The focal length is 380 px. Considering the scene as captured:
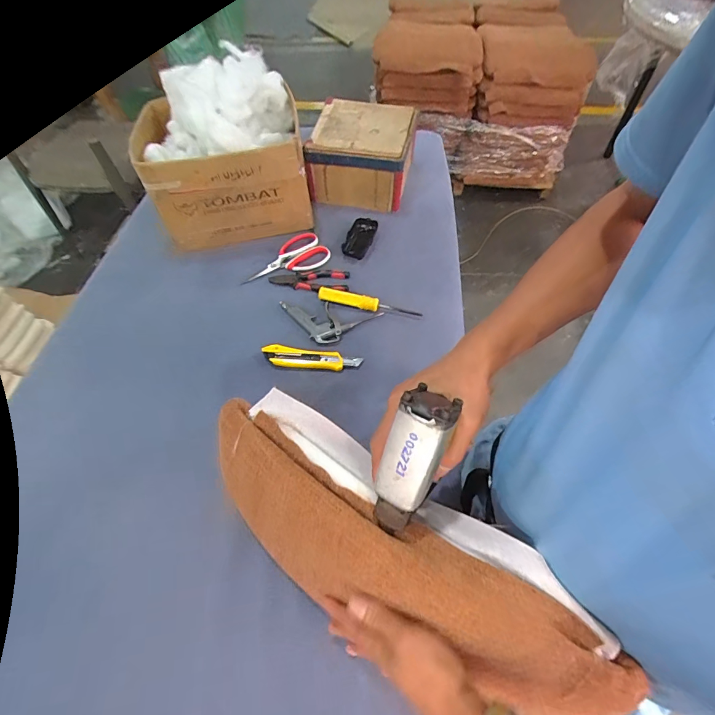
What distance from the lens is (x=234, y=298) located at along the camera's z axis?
0.76 m

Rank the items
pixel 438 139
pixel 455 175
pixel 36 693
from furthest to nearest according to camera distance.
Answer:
pixel 455 175
pixel 438 139
pixel 36 693

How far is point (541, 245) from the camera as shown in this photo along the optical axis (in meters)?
1.87

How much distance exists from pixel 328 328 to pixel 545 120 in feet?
5.26

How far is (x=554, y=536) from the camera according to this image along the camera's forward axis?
300 mm

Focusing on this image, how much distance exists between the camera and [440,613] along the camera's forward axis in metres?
0.31

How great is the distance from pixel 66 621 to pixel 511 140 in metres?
2.19

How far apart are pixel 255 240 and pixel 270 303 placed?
0.18 m

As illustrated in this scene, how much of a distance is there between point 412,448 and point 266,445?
0.540 ft

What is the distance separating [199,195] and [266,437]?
0.57m

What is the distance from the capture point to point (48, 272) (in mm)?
2054

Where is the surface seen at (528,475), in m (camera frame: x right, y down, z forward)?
(0.148, 0.102, 0.326)

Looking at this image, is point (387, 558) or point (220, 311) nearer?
point (387, 558)

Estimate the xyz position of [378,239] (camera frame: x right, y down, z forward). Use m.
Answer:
(0.046, -0.253, 0.811)

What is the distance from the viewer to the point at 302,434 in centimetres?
38.6

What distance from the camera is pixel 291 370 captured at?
2.114 ft

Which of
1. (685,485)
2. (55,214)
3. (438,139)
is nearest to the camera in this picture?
(685,485)

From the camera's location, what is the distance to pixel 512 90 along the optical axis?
1.47 metres

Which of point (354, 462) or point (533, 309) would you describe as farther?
point (354, 462)

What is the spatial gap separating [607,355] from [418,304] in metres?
0.47

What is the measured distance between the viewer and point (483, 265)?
1799 mm

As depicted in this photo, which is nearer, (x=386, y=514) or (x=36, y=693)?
(x=386, y=514)

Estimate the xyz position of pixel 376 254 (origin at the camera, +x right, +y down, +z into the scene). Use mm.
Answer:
(39, -216, 790)
